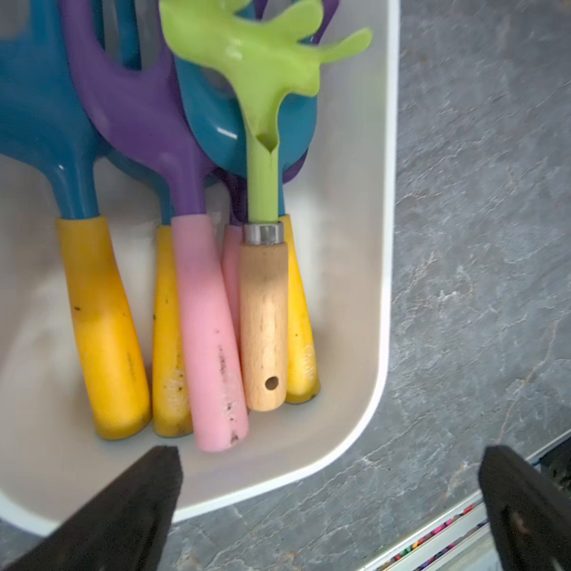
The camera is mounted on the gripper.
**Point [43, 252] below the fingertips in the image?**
No.

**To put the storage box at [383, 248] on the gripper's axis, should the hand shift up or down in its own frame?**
Up.

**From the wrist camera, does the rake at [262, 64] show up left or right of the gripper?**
Left.

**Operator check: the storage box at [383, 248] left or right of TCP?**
Right.

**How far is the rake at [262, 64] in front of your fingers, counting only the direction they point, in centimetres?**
Approximately 7.4 centimetres.

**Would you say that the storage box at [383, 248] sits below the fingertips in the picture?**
No.

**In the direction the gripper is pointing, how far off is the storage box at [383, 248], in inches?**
Approximately 3.2 inches.

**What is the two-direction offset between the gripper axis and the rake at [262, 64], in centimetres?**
2.2 centimetres to the left and 10.1 centimetres up.

